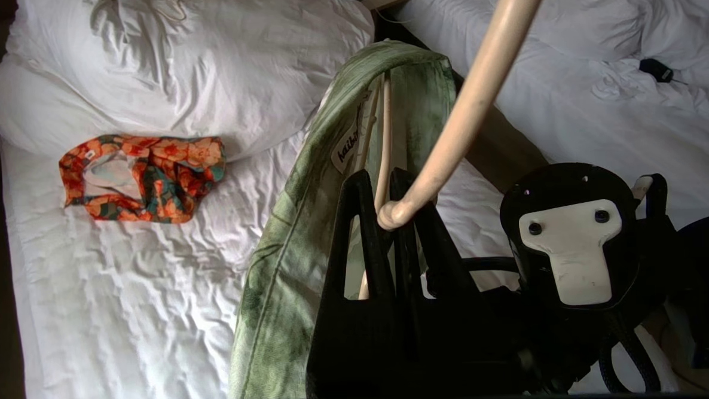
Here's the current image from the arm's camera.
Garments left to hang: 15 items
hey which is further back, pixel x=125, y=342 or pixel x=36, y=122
pixel x=36, y=122

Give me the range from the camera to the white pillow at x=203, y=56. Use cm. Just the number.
97.8

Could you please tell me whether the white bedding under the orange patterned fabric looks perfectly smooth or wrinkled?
Wrinkled

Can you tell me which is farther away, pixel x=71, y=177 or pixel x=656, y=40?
pixel x=656, y=40

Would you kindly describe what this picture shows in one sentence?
A black gripper is at a pale hanger-like rod inside a green garment, above white bedding where a piece of orange floral fabric lies.

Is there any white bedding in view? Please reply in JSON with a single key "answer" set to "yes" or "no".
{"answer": "yes"}

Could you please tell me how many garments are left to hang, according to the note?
15 items

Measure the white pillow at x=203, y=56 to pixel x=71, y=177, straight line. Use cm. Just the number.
49.9

